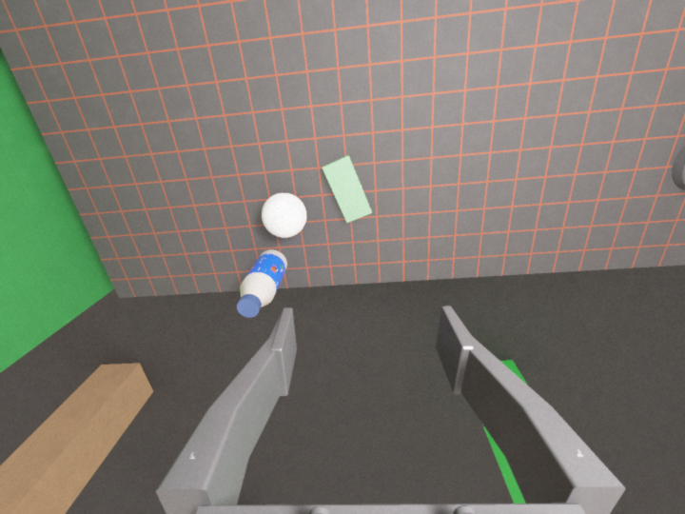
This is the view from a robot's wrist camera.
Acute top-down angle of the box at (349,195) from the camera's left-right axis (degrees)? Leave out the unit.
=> 66
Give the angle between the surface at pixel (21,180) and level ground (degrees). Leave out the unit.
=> 90
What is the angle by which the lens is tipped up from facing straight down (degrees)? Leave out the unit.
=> 26
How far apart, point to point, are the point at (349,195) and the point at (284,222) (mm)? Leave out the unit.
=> 108
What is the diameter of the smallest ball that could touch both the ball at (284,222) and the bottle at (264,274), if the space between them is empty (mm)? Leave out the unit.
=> 46
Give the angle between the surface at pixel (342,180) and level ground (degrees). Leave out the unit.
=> 0
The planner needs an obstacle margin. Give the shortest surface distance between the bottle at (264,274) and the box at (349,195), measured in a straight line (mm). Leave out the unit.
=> 127
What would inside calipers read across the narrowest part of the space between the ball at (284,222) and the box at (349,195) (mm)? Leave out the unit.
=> 49
